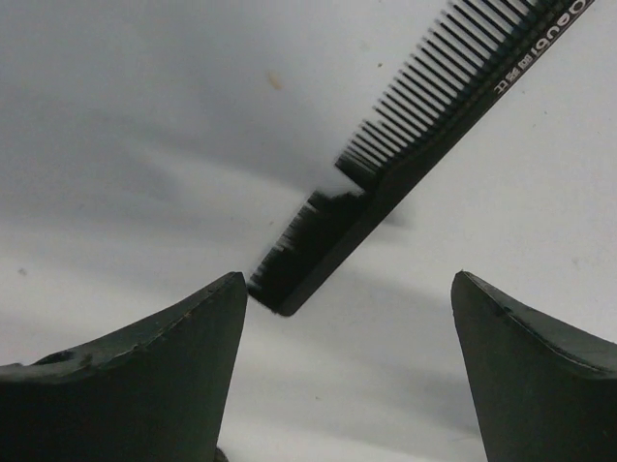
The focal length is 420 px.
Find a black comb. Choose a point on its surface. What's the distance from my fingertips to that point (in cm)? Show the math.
Where the fingertips would meet: pixel (348, 282), depth ~ 14.9 cm
Black comb: pixel (490, 36), depth ~ 11.9 cm
Ahead = object depth - fingertip depth = 11.9 - 14.9 = -3.0 cm
Right of the fingertips ~ 4.1 cm
Down from the fingertips ~ -7.4 cm
Straight-line distance = sqrt(ahead**2 + right**2 + down**2) = sqrt((-3.0)**2 + 4.1**2 + (-7.4)**2) = 9.0 cm
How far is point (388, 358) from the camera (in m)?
0.215
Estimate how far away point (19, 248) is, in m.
0.194
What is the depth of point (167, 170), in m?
0.159
